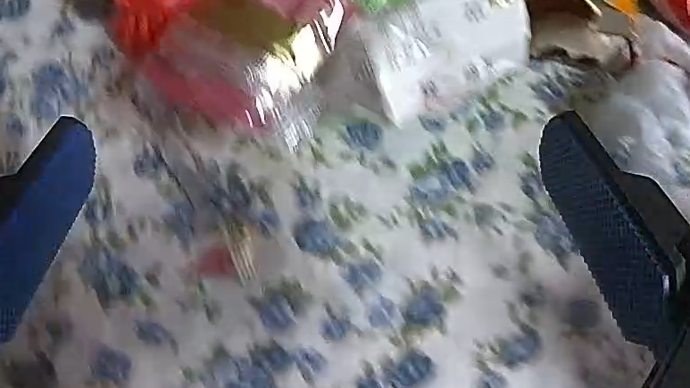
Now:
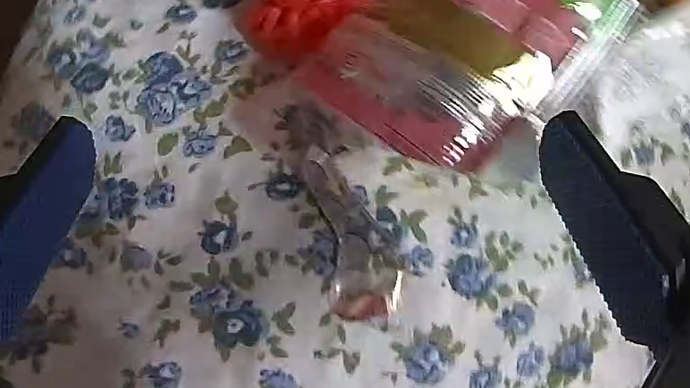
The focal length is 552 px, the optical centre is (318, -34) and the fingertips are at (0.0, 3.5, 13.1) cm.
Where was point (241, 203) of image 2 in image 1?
[114, 181]
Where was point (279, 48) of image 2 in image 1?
[135, 49]
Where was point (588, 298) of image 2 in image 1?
[436, 255]
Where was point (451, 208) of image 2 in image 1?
[295, 177]
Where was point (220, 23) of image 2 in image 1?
[95, 33]
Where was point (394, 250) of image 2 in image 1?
[244, 215]
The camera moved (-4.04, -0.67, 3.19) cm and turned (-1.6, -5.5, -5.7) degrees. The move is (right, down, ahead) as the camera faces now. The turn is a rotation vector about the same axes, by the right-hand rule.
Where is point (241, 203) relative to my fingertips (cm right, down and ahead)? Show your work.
Same point in image 1: (114, 181)
Lens distortion: too large to triangulate
Estimated depth ≈ 15.7 cm
Right of the camera ≈ -2.4 cm
Down from the camera ≈ 7.3 cm
From the fingertips = (right, down, depth) - fingertips = (-2.4, 7.3, 15.7) - (0.0, 3.5, 13.1) = (-2.4, 3.8, 2.6) cm
Between the fingers? no
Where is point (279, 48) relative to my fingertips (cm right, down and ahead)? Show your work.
Same point in image 1: (135, 49)
Lens distortion: too large to triangulate
Estimated depth ≈ 18.7 cm
Right of the camera = (x - centre x) × depth / focal length = (279 - 318) × 18.7 / 552 = -1.3 cm
Down from the camera = (y - centre y) × depth / focal length = (48 - (-34)) × 18.7 / 552 = 2.8 cm
From the fingertips = (right, down, depth) - fingertips = (-1.3, 2.8, 18.7) - (0.0, 3.5, 13.1) = (-1.3, -0.7, 5.6) cm
Between the fingers? no
